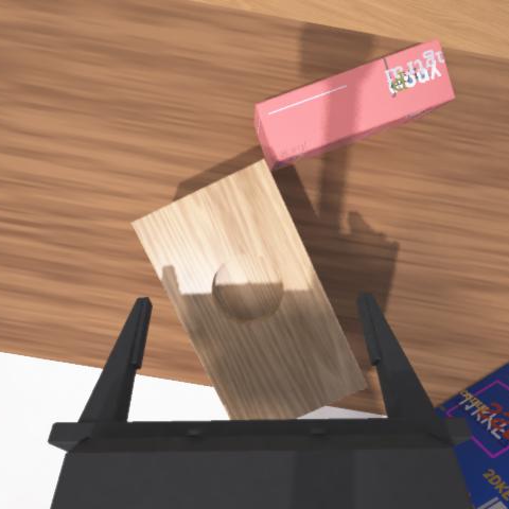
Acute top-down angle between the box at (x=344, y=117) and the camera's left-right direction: 19°
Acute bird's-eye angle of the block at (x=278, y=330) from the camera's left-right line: 65°
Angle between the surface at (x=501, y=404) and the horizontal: 90°
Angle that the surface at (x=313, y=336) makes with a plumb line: 90°
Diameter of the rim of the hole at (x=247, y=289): 3.5 centimetres
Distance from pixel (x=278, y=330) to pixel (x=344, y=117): 11.8 centimetres
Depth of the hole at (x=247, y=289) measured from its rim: 0.8 centimetres
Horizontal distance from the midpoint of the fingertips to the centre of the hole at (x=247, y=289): 0.3 centimetres
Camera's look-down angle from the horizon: 84°
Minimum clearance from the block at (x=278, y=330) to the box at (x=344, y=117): 0.8 centimetres
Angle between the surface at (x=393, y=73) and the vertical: 90°
